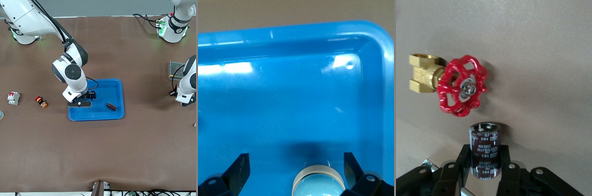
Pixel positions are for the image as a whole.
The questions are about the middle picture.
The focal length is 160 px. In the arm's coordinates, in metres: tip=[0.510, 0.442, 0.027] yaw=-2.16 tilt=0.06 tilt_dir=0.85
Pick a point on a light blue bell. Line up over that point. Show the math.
Light blue bell: pixel (318, 183)
Spot straight below the gripper: (299, 144)
Offset right in the picture ≈ 0.023 m
Offset up in the picture ≈ -0.032 m
Picture right, in the arm's axes = (cos(yaw), sin(yaw)) = (cos(-2.16), sin(-2.16)) = (-0.556, -0.831)
Picture up, in the arm's axes = (-sin(yaw), cos(yaw)) = (0.831, -0.556)
Move = offset right * picture right + offset up * picture up = 0.023 * (-0.556, -0.831) + (-0.032) * (0.831, -0.556) = (-0.039, -0.001) m
Goal = tip + move = (0.510, 0.442) + (-0.039, -0.001) = (0.471, 0.441) m
Length of the move = sqrt((-0.039)^2 + (-0.001)^2) = 0.039 m
Lined up before moving (within 0.02 m)? 0.039 >= 0.02, so no
